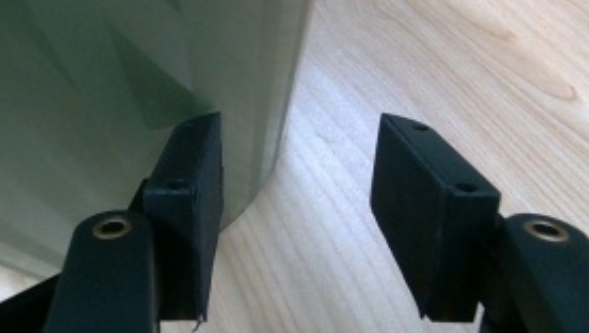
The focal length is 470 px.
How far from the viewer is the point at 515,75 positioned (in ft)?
0.742

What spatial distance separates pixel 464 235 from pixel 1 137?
85 millimetres

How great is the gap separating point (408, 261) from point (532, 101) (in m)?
0.161

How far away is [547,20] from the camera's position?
24.5 cm

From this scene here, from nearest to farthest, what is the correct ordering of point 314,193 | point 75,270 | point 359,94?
point 75,270, point 314,193, point 359,94

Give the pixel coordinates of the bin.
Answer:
(48,26)

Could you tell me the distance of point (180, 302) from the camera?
79mm

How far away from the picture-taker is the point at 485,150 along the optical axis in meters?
0.206

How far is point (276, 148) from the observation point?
0.602ft

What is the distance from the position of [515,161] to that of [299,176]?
0.299 feet

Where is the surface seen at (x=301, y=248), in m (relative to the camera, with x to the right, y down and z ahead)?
(0.002, 0.031, 0.181)

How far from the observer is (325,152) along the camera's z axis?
0.202m

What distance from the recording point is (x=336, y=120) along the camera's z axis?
0.687ft

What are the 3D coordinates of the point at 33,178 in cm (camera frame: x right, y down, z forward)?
(-5.9, 0.3, 10.0)

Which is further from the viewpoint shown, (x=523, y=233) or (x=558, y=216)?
(x=558, y=216)

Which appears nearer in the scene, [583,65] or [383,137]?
[383,137]

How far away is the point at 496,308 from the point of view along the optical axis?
76 mm
